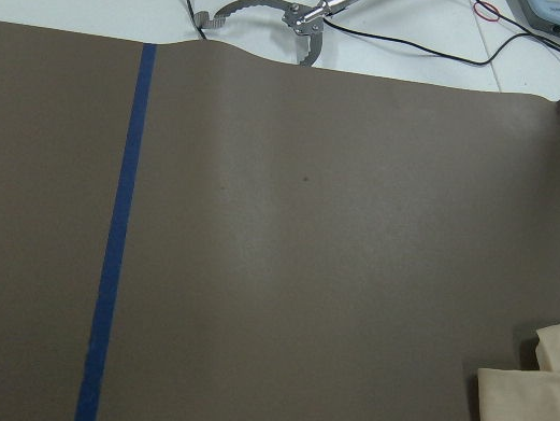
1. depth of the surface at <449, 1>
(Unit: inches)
approx. 27.8 in
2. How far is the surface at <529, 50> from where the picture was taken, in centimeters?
approx. 68.1 cm
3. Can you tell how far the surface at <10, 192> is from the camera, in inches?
approx. 12.1 in
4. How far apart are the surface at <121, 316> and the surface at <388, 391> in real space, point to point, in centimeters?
approx. 15.8 cm
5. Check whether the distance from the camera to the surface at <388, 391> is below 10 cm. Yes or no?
no
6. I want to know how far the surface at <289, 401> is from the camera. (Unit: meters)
approx. 0.272 m
